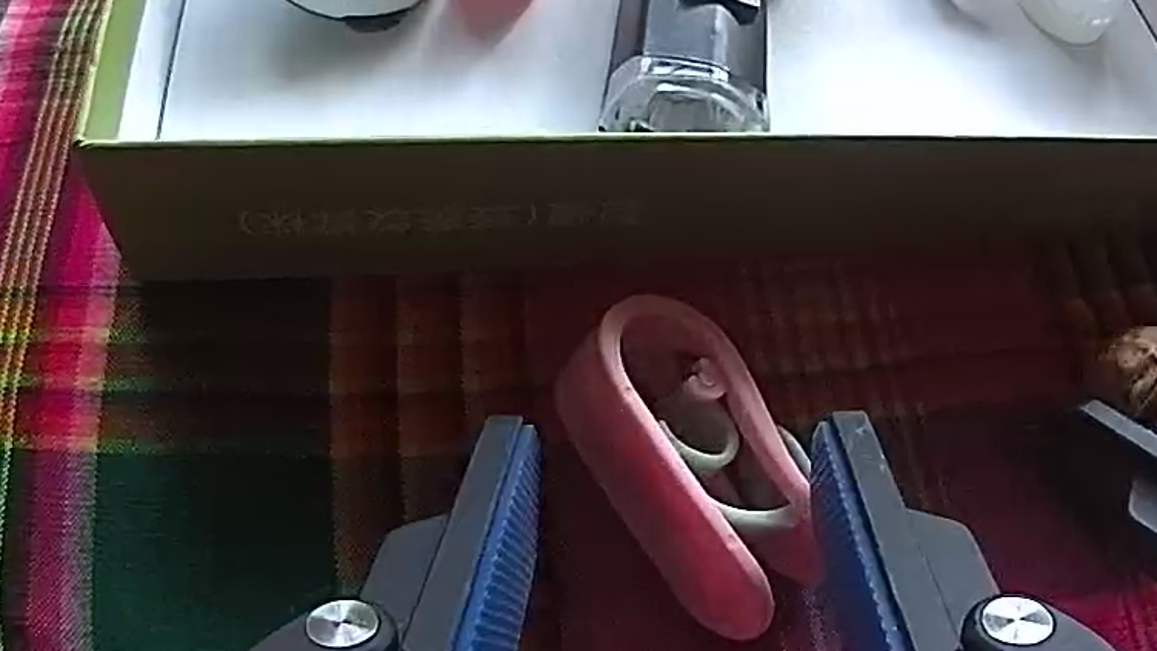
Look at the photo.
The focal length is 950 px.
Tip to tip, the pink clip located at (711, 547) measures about 4 cm.
